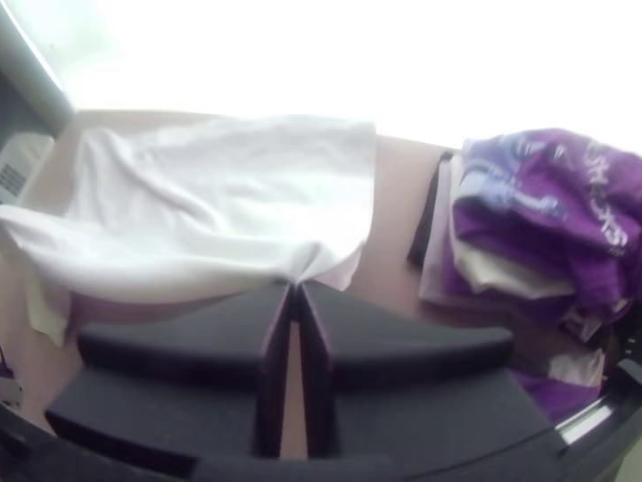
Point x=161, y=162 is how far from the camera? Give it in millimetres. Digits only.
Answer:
463
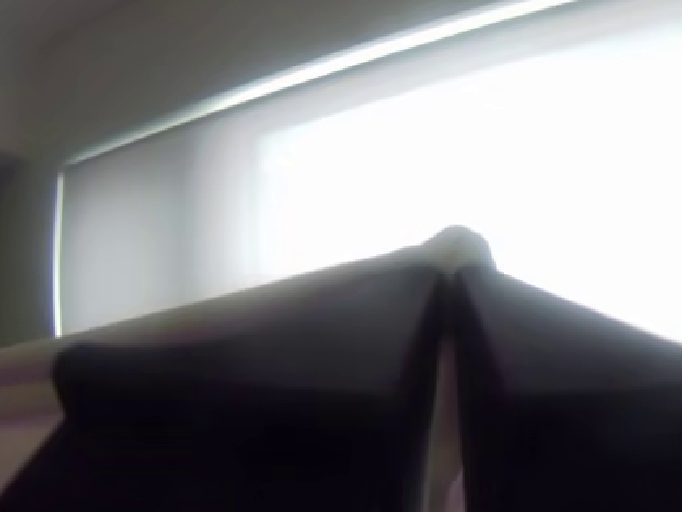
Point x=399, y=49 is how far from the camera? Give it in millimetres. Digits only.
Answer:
931
